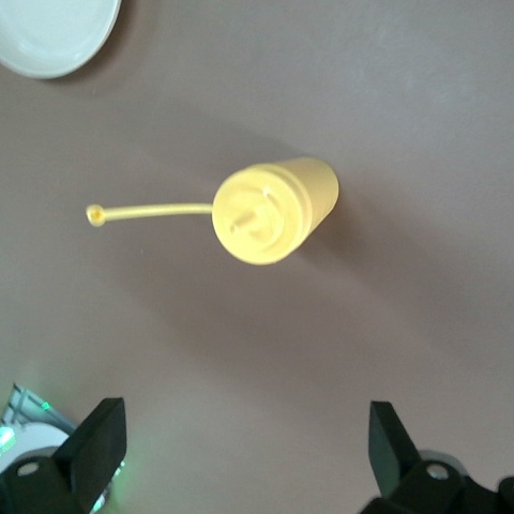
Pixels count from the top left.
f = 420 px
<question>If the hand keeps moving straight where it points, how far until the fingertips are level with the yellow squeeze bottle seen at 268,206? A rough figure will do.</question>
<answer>10cm</answer>
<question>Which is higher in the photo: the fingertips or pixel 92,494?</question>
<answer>the fingertips</answer>
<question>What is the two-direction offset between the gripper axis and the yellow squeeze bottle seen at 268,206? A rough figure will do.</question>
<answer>1cm to the right, then 8cm up</answer>
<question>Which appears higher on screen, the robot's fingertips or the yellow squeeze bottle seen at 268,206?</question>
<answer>the yellow squeeze bottle seen at 268,206</answer>
